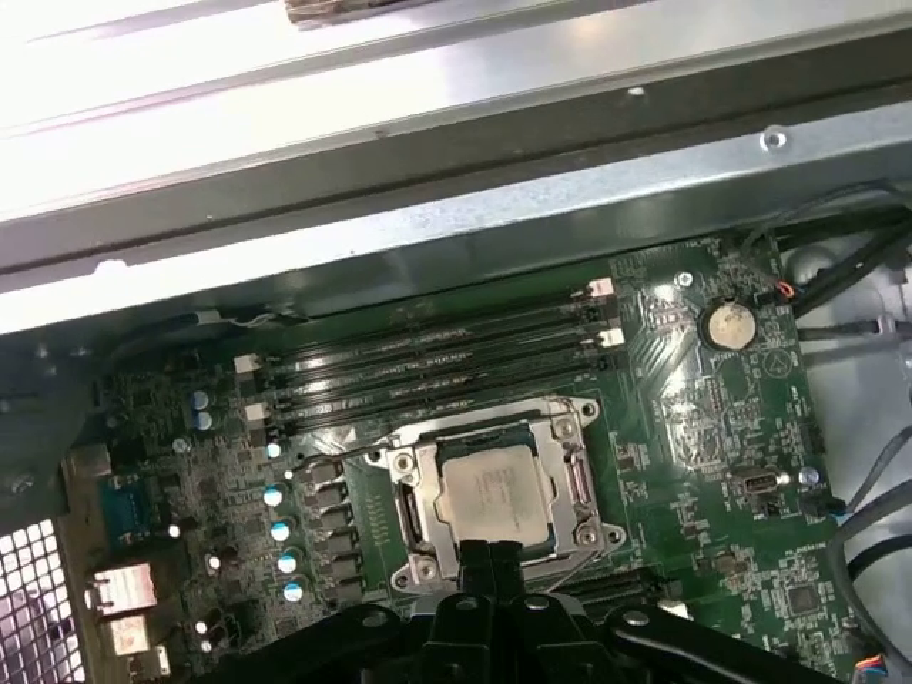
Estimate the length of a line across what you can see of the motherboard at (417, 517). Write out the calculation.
True size ≈ 27.9 cm
Endpoints: (179, 557), (822, 450)
Size in pixels = √((822 − 179)² + (557 − 450)²) = 652 px
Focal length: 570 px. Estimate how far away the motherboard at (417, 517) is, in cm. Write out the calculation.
Distance from the camera = focal length × true size / size in pixels = 570 × 27.9 / 652 = 24.4 cm
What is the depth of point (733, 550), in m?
0.24
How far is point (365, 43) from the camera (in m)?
0.27
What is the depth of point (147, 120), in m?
0.27
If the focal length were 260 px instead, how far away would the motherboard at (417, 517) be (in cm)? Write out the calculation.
Distance from the camera = focal length × true size / size in pixels = 260 × 27.9 / 652 = 11.1 cm
